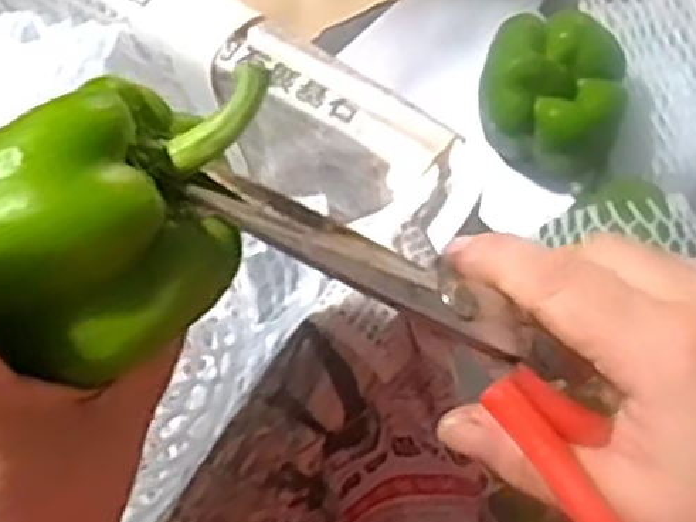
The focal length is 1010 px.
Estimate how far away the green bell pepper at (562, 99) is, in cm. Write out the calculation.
Edge pixels: (558, 11), (558, 188)
Real size: about 10.5 cm
Size in the image = 188 - 11 = 177 px
Distance from the camera = focal length * real size / size in the image = 1010 * 10.5 / 177 = 59.9 cm
